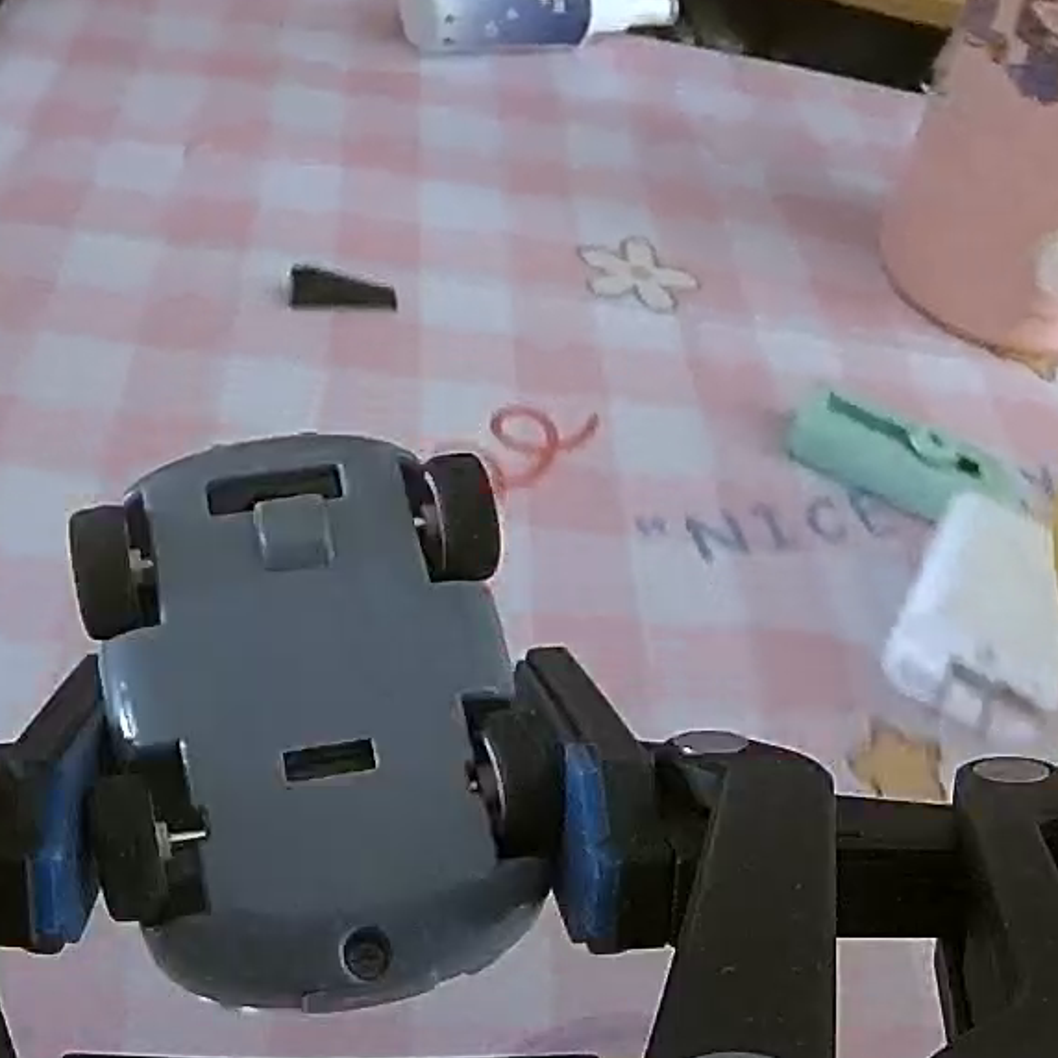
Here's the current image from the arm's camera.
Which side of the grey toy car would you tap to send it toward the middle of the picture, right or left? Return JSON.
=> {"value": "left"}
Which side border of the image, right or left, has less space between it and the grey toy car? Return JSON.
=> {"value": "left"}
